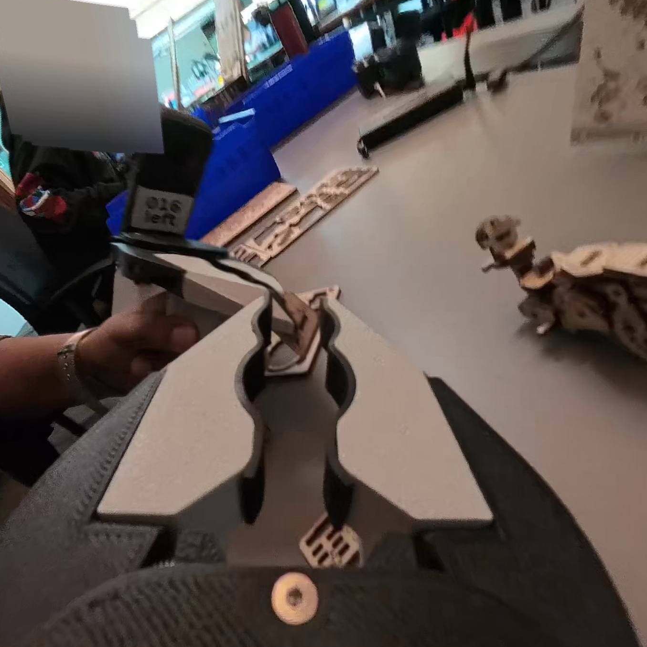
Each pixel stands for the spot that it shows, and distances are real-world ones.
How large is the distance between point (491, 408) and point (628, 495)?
0.185ft

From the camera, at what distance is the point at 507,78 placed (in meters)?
0.467

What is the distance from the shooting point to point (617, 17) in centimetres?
24.8

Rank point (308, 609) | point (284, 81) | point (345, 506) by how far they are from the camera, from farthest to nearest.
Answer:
point (284, 81) > point (345, 506) > point (308, 609)

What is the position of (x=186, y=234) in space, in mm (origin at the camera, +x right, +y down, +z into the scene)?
(-219, -139, 597)

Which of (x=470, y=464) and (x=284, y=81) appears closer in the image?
(x=470, y=464)

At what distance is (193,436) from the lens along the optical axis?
7.5cm

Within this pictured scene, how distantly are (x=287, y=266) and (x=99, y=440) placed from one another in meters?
0.333

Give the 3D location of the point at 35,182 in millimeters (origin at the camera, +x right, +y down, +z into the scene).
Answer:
(-778, -376, 989)

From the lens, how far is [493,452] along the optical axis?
0.076 m

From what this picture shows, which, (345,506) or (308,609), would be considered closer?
(308,609)

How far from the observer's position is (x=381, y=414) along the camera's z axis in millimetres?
84

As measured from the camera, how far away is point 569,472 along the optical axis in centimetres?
15.2

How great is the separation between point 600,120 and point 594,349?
184 millimetres

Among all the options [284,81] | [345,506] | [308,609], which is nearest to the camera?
[308,609]

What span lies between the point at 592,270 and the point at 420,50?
0.827m

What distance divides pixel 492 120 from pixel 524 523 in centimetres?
43.9

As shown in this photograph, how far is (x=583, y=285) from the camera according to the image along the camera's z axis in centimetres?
17.0

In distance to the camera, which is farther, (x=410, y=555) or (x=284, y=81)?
(x=284, y=81)

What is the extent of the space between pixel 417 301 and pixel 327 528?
0.152 meters

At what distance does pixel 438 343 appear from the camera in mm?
229

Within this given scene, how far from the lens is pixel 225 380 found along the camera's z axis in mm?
90

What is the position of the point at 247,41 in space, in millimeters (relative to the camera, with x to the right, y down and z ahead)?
(-946, -3376, 4668)
